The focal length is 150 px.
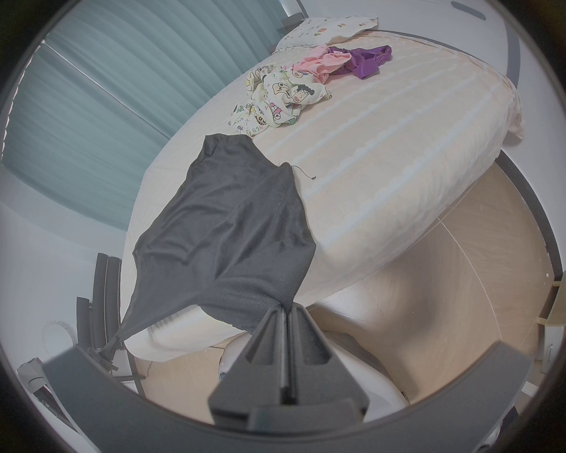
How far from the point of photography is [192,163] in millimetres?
427

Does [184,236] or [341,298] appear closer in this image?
[184,236]

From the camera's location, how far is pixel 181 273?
11.13 inches

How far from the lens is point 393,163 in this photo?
0.611 ft

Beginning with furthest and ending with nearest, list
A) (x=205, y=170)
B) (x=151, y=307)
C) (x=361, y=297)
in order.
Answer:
(x=361, y=297) > (x=205, y=170) > (x=151, y=307)

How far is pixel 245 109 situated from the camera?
39.8 cm

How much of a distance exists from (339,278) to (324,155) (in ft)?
0.670

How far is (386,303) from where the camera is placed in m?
0.433

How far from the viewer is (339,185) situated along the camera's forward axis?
0.215 meters

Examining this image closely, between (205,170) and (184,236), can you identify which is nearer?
(184,236)

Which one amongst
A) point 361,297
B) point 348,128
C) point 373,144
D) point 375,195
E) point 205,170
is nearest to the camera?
point 375,195

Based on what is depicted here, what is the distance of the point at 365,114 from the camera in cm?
23.8

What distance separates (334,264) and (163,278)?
386 millimetres

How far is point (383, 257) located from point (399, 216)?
7.3 cm

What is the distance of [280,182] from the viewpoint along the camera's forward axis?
258 millimetres

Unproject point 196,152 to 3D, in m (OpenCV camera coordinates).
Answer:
(-0.340, -0.294, 0.517)

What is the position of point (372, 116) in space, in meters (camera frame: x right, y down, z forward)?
(0.173, -0.211, 0.228)

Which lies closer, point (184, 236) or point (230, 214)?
point (230, 214)

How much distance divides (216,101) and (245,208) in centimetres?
98.0

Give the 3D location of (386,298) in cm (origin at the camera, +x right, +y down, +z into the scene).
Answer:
(35.7, 24.8, 43.8)

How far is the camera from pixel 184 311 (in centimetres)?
26.1

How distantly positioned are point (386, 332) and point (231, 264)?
0.560m

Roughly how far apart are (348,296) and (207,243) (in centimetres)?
51.1
